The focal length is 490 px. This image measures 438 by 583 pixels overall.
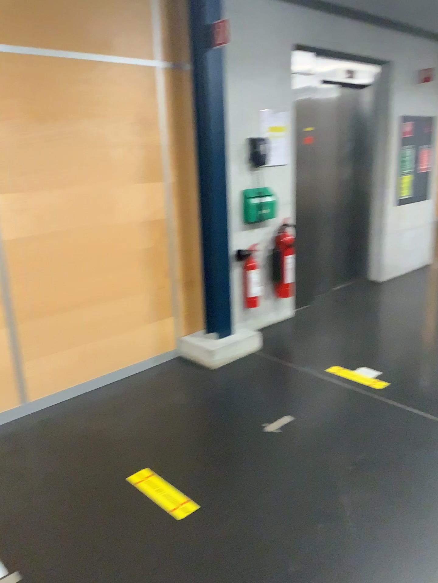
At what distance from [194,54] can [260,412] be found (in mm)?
2343

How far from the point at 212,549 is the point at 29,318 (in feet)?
5.53

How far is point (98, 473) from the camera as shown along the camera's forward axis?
237 centimetres

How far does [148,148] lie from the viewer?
130 inches

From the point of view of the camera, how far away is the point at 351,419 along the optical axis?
2.75m

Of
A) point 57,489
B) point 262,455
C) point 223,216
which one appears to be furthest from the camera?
point 223,216

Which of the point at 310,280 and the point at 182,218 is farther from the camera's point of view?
the point at 310,280

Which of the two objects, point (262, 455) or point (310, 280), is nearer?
point (262, 455)

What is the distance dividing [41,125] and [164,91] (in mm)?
870

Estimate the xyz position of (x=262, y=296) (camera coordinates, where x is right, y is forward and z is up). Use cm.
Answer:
(38, 418, -9)

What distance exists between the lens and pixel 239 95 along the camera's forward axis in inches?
143

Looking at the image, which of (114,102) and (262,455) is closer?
(262,455)

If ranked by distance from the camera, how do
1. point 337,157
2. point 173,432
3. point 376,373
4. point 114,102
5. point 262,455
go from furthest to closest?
point 337,157 → point 376,373 → point 114,102 → point 173,432 → point 262,455

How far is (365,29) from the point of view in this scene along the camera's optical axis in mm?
4176

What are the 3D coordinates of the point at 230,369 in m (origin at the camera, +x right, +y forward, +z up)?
(0.09, 3.48, -0.60)

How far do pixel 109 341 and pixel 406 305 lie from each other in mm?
2763

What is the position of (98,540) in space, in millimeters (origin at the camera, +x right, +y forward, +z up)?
(-482, 1955, -1025)

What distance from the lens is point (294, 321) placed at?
4277mm

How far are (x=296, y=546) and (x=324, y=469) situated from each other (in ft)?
1.69

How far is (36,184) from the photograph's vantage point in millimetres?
2766

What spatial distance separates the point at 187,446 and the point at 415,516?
113cm

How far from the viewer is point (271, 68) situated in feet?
12.3

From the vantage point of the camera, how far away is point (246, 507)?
209cm
